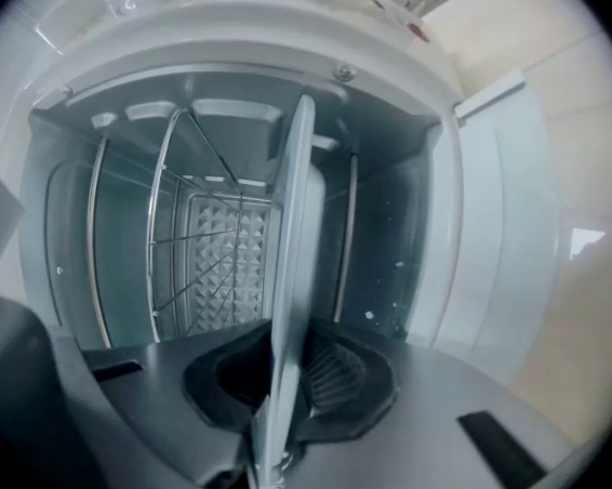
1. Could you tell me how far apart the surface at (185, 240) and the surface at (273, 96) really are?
approximately 263mm
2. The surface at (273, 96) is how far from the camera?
approximately 65mm
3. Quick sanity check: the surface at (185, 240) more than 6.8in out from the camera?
yes
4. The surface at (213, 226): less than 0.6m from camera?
yes
